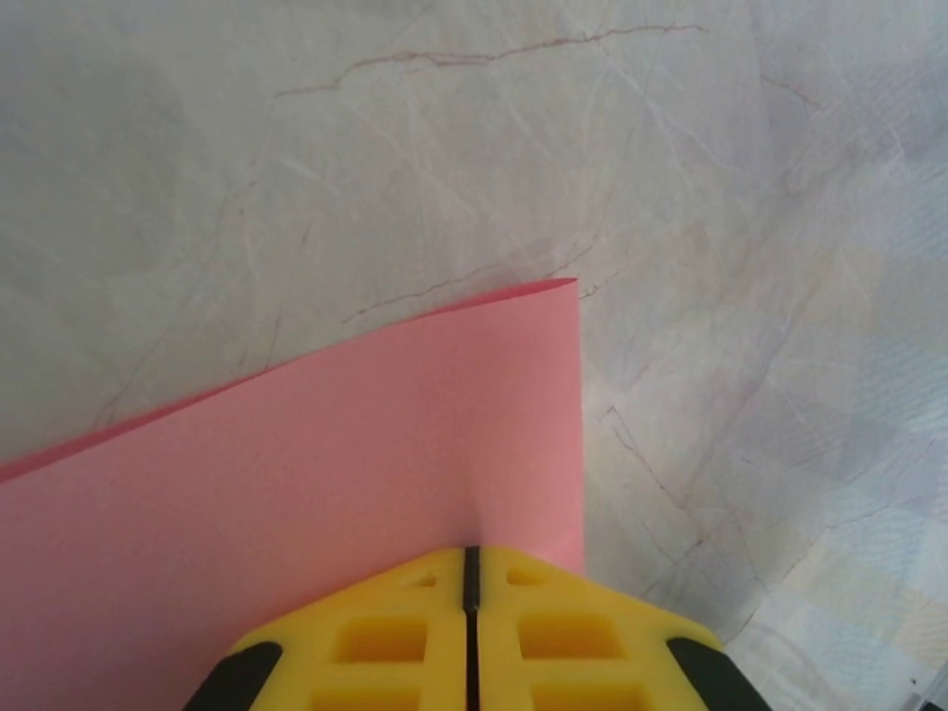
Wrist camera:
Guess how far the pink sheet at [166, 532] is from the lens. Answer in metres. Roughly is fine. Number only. 0.06
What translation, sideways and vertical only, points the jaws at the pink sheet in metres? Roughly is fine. left by 0.03; up by 0.03
